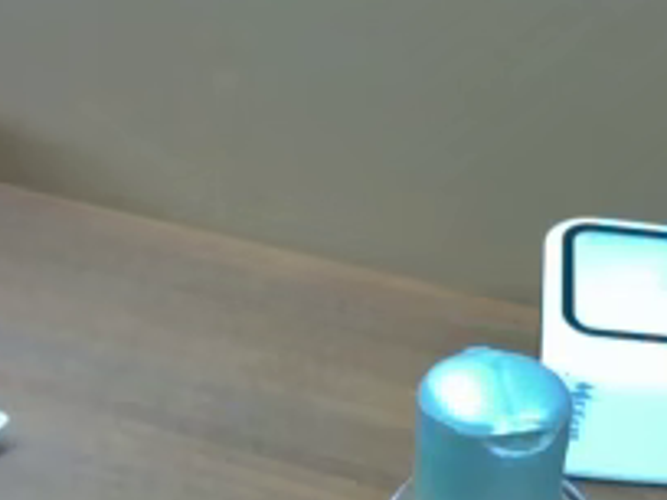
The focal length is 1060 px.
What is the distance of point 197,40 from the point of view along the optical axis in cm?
71.8

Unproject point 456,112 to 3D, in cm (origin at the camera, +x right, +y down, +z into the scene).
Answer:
(7.4, -8.1, 64.3)

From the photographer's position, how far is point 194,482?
1.535ft

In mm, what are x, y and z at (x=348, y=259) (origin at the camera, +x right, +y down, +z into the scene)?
(12, 7, 715)

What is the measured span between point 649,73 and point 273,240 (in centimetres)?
28.3

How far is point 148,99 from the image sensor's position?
753mm

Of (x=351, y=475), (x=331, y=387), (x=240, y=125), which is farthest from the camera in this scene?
(x=240, y=125)

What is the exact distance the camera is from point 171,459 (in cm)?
48.5

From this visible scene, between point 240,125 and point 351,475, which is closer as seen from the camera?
point 351,475

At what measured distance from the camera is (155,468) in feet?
1.573

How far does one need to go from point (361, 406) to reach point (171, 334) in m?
0.126

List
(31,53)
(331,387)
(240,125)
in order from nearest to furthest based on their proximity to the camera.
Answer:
(331,387) → (240,125) → (31,53)

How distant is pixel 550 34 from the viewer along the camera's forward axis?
59.9 cm

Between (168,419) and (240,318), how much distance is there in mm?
117

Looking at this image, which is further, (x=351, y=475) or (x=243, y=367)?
(x=243, y=367)

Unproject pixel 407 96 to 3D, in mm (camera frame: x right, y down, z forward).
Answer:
(46, -92, 656)

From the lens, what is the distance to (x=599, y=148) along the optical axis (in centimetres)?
60.4

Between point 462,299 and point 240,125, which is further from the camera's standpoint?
point 240,125

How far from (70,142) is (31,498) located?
38.5 cm

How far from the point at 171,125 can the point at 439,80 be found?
19.9 cm

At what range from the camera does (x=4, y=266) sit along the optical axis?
687 mm

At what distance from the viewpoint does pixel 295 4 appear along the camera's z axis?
2.213ft

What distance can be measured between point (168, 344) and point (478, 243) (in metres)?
0.196
